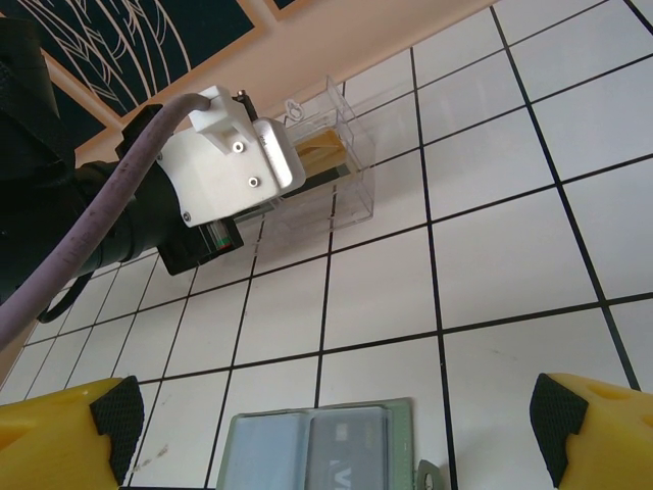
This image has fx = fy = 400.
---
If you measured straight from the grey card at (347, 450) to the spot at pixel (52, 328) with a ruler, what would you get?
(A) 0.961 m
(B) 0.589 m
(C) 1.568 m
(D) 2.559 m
B
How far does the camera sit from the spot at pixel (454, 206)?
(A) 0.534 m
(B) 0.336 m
B
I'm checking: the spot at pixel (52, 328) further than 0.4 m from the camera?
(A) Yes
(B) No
A
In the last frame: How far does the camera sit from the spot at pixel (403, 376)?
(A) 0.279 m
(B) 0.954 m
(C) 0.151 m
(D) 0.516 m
A
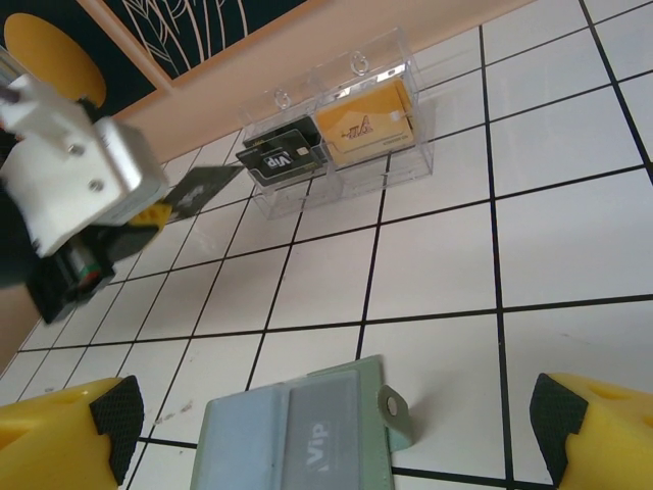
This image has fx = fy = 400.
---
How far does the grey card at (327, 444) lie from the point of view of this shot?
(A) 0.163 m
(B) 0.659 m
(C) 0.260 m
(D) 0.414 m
C
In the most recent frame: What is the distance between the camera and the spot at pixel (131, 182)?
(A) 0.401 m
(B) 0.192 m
B
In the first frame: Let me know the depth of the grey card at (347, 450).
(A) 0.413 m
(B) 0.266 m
B
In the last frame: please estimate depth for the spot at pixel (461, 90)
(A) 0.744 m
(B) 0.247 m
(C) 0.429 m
C
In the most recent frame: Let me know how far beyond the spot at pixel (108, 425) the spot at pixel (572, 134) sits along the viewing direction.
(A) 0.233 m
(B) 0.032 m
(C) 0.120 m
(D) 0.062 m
A
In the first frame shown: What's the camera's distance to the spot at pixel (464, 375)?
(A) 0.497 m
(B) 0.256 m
B
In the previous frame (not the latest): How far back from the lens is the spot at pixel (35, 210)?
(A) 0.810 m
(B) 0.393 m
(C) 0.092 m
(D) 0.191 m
D
